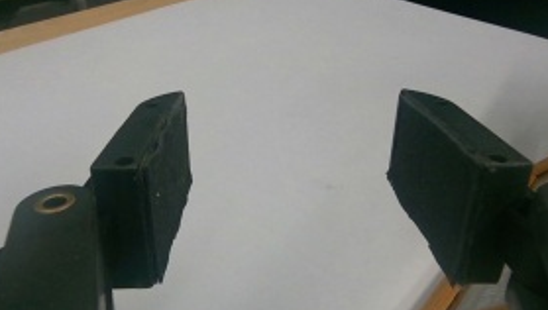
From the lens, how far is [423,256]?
233 millimetres

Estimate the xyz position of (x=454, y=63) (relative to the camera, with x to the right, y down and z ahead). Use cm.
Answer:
(18.8, -9.5, 44.4)

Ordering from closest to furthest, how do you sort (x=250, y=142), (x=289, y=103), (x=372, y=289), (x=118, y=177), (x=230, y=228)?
(x=118, y=177), (x=372, y=289), (x=230, y=228), (x=250, y=142), (x=289, y=103)

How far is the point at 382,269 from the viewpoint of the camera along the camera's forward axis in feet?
0.733

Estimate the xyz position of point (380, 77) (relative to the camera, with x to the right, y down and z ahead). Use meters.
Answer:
(0.100, -0.073, 0.401)

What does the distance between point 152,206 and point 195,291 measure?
134mm

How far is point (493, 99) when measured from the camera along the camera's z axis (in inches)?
15.29

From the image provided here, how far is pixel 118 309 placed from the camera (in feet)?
0.624

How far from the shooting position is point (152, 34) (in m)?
0.430

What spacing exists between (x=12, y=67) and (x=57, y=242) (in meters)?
0.350

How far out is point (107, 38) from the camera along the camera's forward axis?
41.1 centimetres

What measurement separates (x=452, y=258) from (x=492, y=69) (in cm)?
41.6

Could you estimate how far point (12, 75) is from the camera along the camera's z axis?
0.337 m

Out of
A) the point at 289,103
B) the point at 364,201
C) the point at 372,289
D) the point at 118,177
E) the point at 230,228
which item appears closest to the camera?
the point at 118,177

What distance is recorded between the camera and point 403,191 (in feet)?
0.347

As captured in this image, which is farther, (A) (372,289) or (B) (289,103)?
(B) (289,103)

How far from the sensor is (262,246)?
0.227m

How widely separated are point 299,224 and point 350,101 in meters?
0.153

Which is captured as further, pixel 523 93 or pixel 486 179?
pixel 523 93

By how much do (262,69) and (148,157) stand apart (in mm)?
320

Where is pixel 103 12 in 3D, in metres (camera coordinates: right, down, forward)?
(-0.197, -0.165, 0.483)

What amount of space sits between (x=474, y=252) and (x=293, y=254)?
149 millimetres

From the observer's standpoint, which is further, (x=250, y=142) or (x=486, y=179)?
(x=250, y=142)
